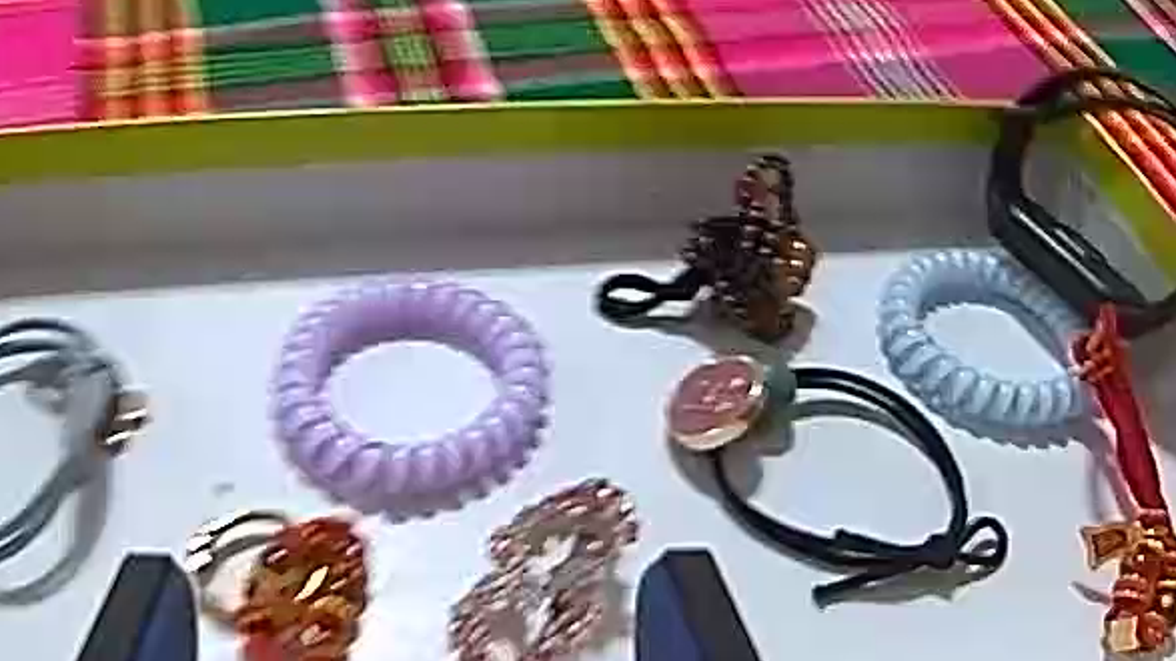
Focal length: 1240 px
Question: left or right: which way does the purple coil go to reach the yellow-rimmed white tray at [187, 241]?
Answer: Left

Question: Does the purple coil measure less than 90 mm in width? True or false?
Answer: True

Question: I need the image direction: is the purple coil up or down from the yellow-rimmed white tray at [187, 241] in this shot?
Answer: Down

